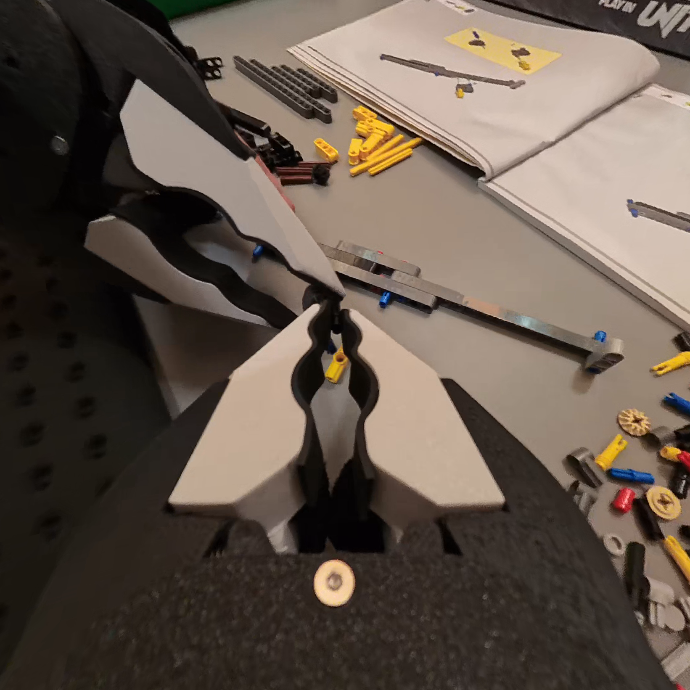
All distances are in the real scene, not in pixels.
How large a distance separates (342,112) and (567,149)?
0.177m

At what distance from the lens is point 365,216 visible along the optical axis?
0.768ft

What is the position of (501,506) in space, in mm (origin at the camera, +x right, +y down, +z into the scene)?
(29, 30, 64)

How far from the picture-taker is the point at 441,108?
0.274m

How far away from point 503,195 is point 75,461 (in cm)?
28.3

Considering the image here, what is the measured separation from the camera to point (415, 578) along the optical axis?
0.163 ft

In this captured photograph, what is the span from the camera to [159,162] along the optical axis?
12.2 cm

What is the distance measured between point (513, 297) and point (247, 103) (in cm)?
28.1

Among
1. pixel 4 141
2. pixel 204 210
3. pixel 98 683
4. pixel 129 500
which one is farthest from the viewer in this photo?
pixel 204 210

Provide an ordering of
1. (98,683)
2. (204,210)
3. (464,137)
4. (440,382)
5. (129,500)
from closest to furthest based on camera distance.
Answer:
(98,683)
(129,500)
(440,382)
(204,210)
(464,137)

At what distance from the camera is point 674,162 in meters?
0.239

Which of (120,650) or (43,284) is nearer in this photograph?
(120,650)

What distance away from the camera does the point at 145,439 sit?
5.97 inches

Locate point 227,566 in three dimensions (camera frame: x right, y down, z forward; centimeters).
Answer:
(-1.8, 3.4, 5.1)

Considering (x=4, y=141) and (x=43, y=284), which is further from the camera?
(x=43, y=284)

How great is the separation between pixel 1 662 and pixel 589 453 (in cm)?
23.8

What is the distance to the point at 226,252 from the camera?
22.3cm

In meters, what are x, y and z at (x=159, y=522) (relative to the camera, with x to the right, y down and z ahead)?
(-0.034, 0.032, 0.060)

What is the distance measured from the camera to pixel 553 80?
0.279 metres

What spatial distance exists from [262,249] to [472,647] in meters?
0.213

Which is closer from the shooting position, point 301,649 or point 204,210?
point 301,649

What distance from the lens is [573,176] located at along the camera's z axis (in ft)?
0.777

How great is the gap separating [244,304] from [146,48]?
0.089 meters
